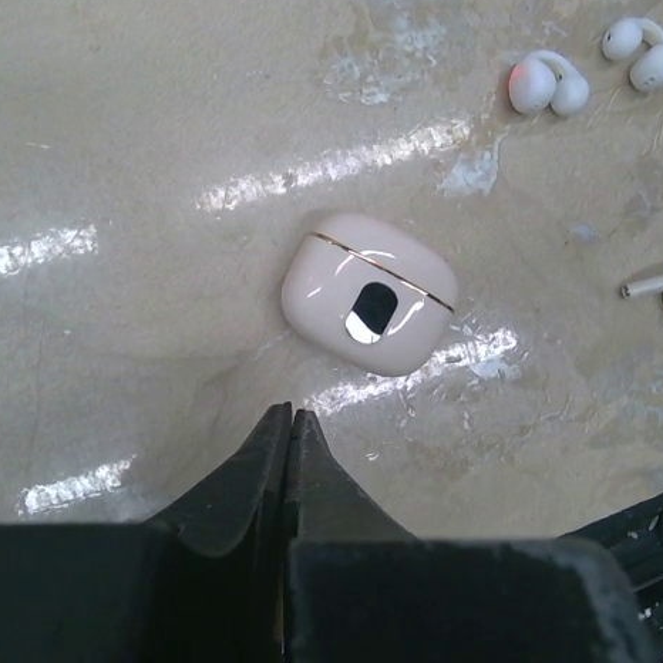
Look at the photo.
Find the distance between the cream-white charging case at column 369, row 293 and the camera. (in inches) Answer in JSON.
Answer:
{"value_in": 6.6}
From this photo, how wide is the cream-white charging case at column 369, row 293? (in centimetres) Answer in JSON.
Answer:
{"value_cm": 5.2}
